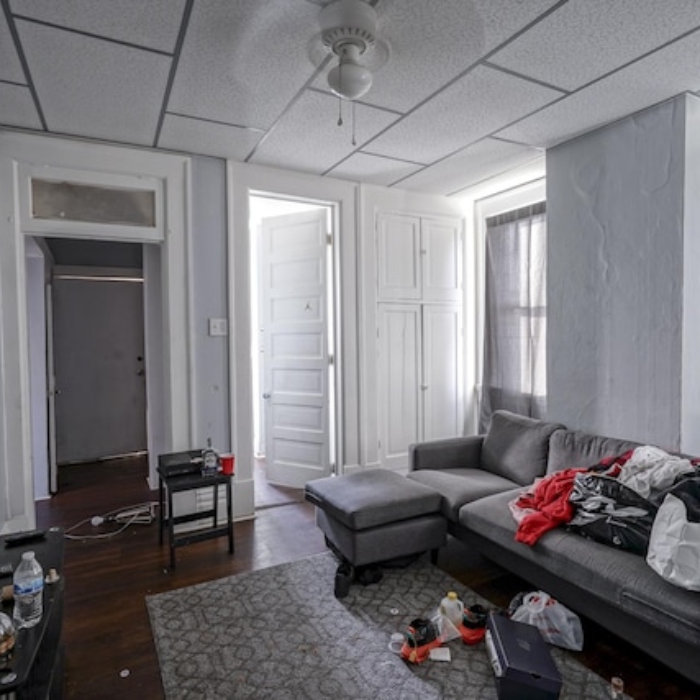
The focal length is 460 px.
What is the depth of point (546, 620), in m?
2.00
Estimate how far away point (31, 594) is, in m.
1.30
